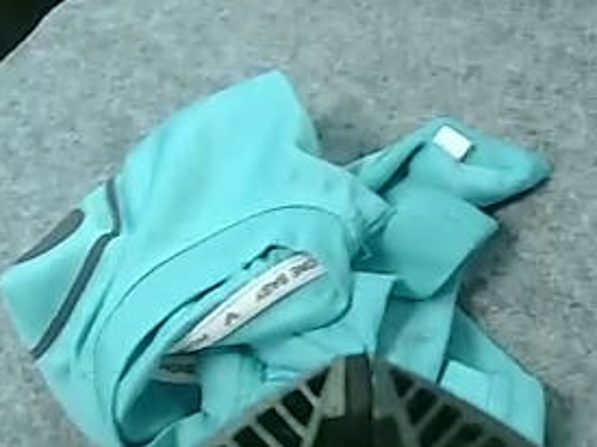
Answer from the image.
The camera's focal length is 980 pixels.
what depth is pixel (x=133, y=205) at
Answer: Approx. 0.376 m
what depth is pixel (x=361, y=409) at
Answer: Approx. 0.123 m
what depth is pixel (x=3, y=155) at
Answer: Approx. 0.472 m
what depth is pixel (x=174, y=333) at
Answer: Approx. 0.322 m
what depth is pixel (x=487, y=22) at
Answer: Approx. 0.432 m
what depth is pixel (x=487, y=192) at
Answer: Approx. 0.365 m
